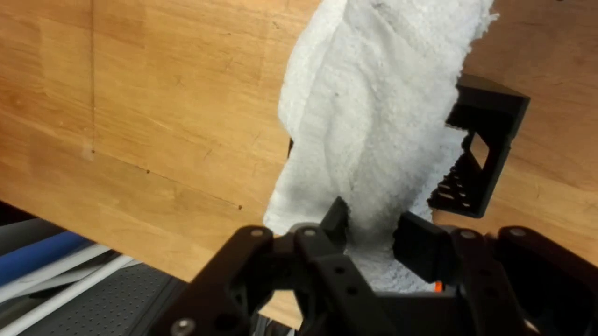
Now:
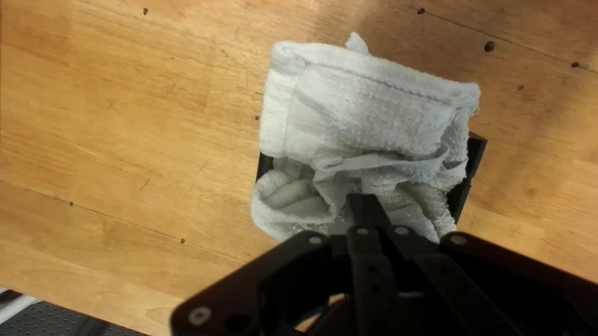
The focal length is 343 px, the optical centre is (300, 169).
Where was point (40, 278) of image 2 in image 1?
[126, 237]
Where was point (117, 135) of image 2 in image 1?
[184, 108]
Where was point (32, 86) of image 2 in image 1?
[116, 67]
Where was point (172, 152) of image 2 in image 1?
[230, 123]
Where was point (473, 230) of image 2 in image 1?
[539, 204]
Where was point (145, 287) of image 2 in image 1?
[209, 249]
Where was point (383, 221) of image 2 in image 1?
on the gripper
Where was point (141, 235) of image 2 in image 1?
[205, 201]
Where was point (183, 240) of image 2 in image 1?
[240, 206]
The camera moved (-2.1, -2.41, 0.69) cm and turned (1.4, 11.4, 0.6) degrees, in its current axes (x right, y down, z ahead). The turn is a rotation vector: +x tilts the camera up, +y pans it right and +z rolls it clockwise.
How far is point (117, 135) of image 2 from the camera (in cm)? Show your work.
In image 1: (184, 108)
Lens distortion: small
Corrected for the turn = (184, 108) rotated by (-1.4, -11.4, -0.6) degrees = (101, 113)
Shift in y = 113 - 135 = -22 px
Pixels from centre = 113 - 169 = -56 px
Depth = (focal length * move down - pixels from centre * move ahead) / shift = (343 * (-2.41) - (-56) * 0.69) / (-22) = (-826.63 - (-38.64)) / (-22) = -787.99 / (-22) = 35.8 cm
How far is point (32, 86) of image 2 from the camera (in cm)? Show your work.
In image 1: (116, 67)
Lens distortion: small
Corrected for the turn = (116, 67) rotated by (-1.4, -11.4, -0.6) degrees = (17, 65)
Shift in y = 65 - 86 = -21 px
Pixels from centre = 65 - 169 = -104 px
Depth = (focal length * move down - pixels from centre * move ahead) / shift = (343 * (-2.41) - (-104) * 0.69) / (-21) = (-826.63 - (-71.76)) / (-21) = -754.87 / (-21) = 35.9 cm
